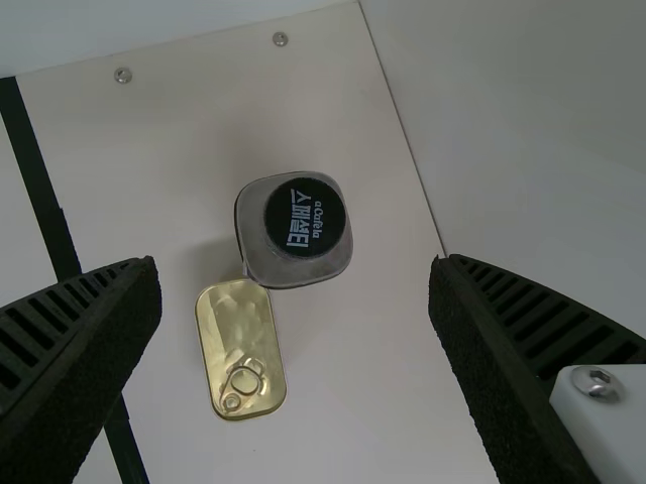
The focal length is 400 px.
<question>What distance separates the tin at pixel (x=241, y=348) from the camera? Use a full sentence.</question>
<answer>The camera depth at the tin at pixel (x=241, y=348) is 28.9 cm.</answer>
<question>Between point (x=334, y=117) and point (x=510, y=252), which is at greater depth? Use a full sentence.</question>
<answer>Measured from the camera, the farther of point (x=334, y=117) and point (x=510, y=252) is point (x=334, y=117).</answer>
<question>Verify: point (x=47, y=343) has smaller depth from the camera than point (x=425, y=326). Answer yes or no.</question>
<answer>yes</answer>
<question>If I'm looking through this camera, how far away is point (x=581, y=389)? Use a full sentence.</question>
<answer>Measured from the camera, point (x=581, y=389) is 6.0 cm away.</answer>
